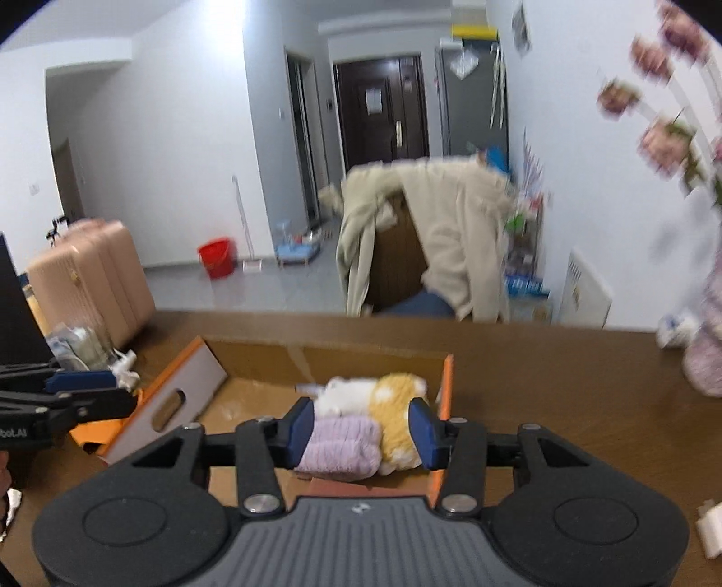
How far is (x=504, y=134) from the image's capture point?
220.7 centimetres

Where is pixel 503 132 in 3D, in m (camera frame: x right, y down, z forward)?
(1.123, -1.556, 2.201)

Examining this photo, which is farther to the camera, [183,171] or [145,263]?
[145,263]

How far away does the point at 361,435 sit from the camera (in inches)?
10.98

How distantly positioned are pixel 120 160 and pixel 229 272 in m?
1.850

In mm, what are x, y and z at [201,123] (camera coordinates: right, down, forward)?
(-1353, -1701, 2202)

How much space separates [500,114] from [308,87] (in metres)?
2.302

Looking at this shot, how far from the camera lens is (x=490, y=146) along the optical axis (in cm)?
230.6

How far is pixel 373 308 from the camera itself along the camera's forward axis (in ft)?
3.546

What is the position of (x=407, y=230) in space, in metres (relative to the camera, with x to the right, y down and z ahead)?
(0.130, -0.283, 0.964)

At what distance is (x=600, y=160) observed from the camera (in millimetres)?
791

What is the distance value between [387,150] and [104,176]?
11.699 feet

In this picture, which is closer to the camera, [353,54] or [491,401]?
[491,401]

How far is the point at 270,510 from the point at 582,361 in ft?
1.568

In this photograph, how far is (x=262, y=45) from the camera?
203.2cm

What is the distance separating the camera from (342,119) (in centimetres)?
392.0

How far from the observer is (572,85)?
2.776 ft

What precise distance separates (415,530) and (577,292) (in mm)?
1300

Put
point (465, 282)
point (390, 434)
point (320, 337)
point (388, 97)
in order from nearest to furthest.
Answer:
point (390, 434), point (320, 337), point (465, 282), point (388, 97)

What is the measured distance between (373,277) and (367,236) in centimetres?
13.4

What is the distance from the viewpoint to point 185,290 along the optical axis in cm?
266.9

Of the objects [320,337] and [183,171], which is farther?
[183,171]

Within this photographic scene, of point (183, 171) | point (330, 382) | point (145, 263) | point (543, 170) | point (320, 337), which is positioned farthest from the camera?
point (145, 263)
